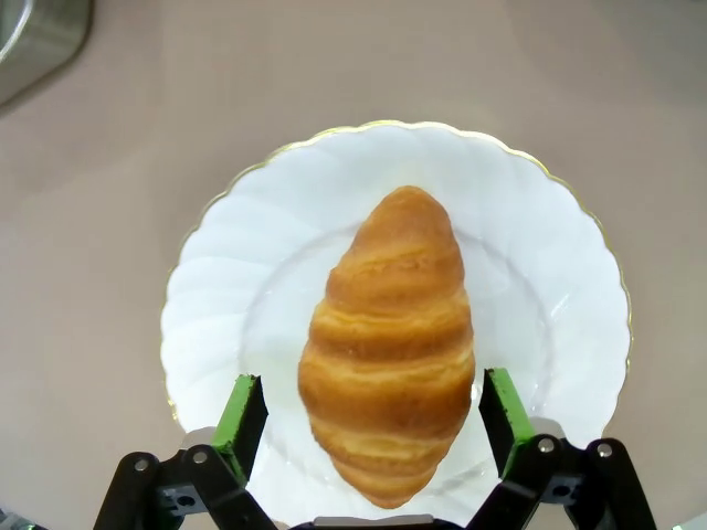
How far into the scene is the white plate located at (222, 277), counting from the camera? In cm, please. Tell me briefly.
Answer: In camera coordinates, the white plate located at (222, 277) has a depth of 16.6 cm.
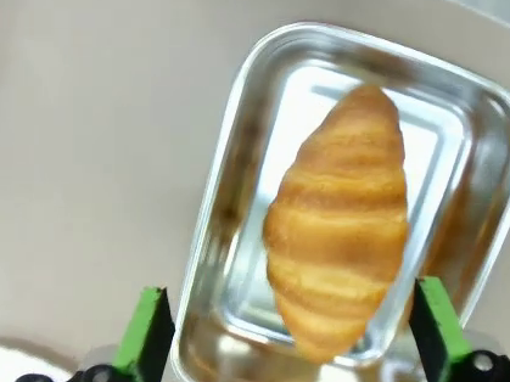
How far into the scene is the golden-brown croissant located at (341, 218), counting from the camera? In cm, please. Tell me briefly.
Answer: In camera coordinates, the golden-brown croissant located at (341, 218) has a depth of 18.6 cm.
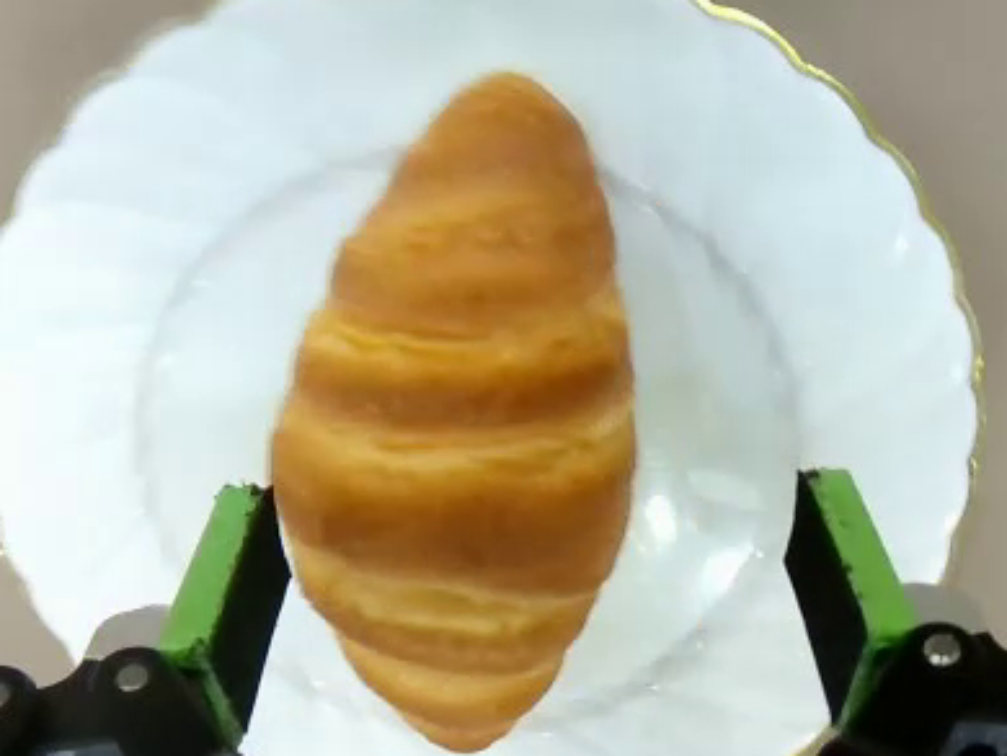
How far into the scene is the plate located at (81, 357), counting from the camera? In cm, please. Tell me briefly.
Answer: In camera coordinates, the plate located at (81, 357) has a depth of 18.8 cm.
